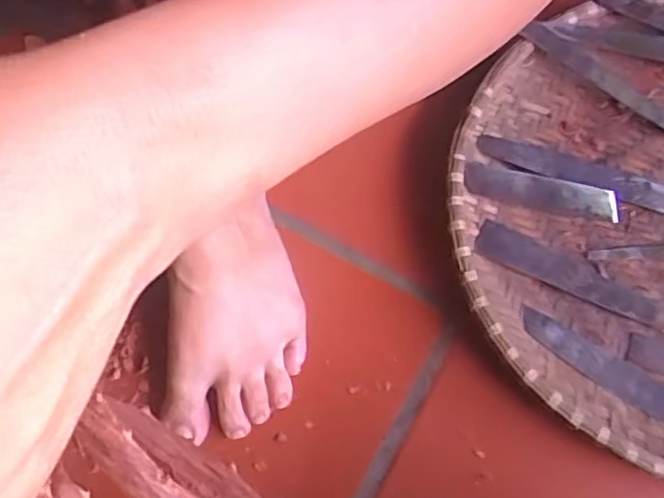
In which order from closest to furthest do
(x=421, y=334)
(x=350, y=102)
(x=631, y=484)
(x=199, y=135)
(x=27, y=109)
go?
1. (x=27, y=109)
2. (x=199, y=135)
3. (x=350, y=102)
4. (x=631, y=484)
5. (x=421, y=334)

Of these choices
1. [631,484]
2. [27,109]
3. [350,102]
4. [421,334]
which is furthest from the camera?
[421,334]

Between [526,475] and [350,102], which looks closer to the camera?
[350,102]

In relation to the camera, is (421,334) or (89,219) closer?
(89,219)

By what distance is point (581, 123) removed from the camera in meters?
0.469

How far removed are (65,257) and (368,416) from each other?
0.322 metres

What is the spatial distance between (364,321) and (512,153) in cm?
15.2

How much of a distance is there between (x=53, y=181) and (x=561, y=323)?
36.8 cm

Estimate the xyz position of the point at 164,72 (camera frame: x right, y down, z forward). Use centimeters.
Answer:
(-3.5, -3.7, 14.3)

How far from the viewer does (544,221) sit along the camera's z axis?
453 mm

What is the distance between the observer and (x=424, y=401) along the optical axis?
424 millimetres

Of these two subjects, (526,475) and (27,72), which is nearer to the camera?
(27,72)

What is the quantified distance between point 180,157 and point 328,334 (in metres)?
0.310

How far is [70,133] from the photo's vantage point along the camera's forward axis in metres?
0.131

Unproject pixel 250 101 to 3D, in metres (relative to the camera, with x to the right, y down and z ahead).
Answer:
(-0.019, -0.035, 0.160)

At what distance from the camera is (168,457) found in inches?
7.95

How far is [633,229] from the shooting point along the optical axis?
449 mm

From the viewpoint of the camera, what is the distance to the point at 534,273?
43.6 centimetres

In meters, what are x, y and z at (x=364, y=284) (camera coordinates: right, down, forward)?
(0.022, 0.024, 0.454)

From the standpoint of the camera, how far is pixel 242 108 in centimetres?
15.9

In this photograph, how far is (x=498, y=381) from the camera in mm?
408

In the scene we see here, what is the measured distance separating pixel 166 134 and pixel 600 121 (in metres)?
0.403

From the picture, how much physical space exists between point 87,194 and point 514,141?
37.9 cm
